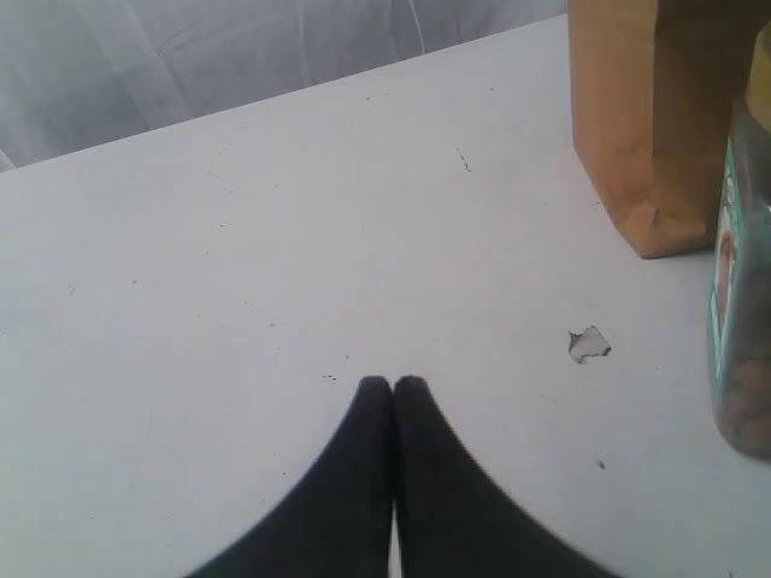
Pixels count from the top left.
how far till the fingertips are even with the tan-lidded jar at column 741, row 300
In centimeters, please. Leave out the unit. 7.9
